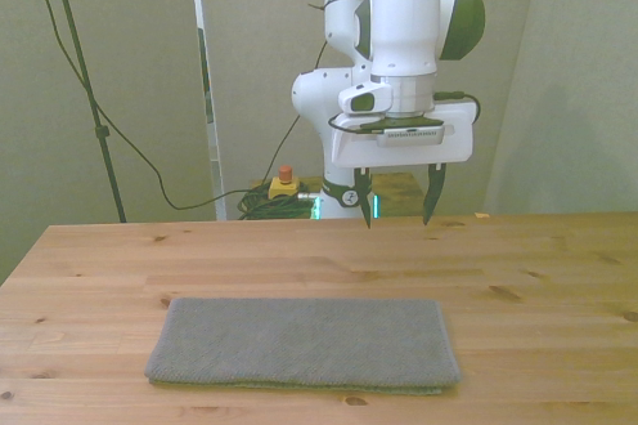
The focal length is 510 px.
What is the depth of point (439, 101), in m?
0.691
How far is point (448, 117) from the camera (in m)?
0.687
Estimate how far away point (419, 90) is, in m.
0.650
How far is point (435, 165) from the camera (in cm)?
72.5
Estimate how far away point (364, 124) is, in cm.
68.9
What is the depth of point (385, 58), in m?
0.648
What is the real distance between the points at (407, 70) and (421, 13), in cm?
6.5
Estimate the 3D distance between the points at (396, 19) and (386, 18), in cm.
1.4
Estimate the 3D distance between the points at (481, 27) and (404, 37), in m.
0.161
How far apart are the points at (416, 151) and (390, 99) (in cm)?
9.0
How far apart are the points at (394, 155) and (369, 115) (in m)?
0.069
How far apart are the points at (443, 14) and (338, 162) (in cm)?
24.1
